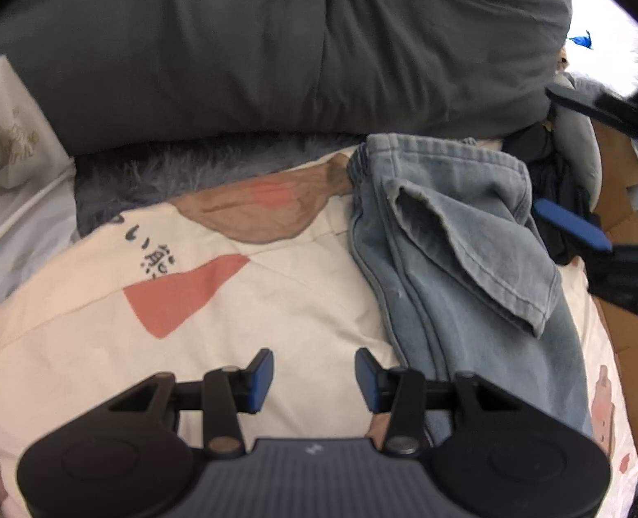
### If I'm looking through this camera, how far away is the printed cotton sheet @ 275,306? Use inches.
Roughly 7.3 in from the viewpoint.

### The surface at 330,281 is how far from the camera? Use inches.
The surface at 330,281 sits about 8.2 in away.

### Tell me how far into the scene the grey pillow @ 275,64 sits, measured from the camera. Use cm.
About 19.4 cm.

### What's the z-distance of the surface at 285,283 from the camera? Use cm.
Its depth is about 19.6 cm.

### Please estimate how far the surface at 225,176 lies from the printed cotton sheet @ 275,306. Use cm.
Just about 11.7 cm.

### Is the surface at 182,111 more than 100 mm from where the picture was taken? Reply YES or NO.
YES

